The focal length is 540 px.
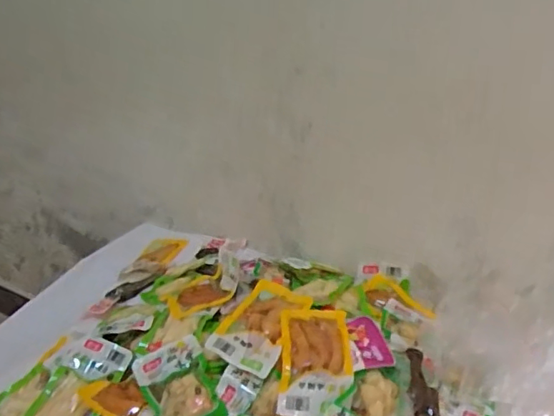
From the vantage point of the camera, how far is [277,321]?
2.183 ft

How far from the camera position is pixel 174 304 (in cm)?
75.4

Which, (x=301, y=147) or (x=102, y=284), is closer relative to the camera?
(x=301, y=147)

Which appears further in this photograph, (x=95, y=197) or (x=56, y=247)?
(x=56, y=247)

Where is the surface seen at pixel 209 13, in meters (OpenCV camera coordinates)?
(-0.100, -0.286, 0.795)

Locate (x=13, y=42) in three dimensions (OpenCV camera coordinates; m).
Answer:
(-0.538, -0.338, 1.099)

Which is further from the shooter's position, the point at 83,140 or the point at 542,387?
the point at 83,140

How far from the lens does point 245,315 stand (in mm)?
678

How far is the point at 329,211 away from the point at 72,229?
2.437 feet

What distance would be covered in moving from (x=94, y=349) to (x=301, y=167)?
0.39 metres

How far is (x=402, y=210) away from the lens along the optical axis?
2.550 feet

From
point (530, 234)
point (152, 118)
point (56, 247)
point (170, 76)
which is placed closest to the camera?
point (530, 234)

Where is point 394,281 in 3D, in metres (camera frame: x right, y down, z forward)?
(0.179, 0.111, 0.825)

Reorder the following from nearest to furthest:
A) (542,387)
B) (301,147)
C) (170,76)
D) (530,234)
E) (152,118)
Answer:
(542,387) < (530,234) < (301,147) < (170,76) < (152,118)

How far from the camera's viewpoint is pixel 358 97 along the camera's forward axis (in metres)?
0.73

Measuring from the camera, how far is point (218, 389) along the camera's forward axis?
23.90 inches

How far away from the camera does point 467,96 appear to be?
65.3 centimetres

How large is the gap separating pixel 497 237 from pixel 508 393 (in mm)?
200

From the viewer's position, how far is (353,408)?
0.60 metres

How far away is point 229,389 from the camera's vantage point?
0.61 metres

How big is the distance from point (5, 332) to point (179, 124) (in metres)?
0.45

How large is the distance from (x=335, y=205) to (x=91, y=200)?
2.126 ft

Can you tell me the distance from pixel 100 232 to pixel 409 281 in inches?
29.46
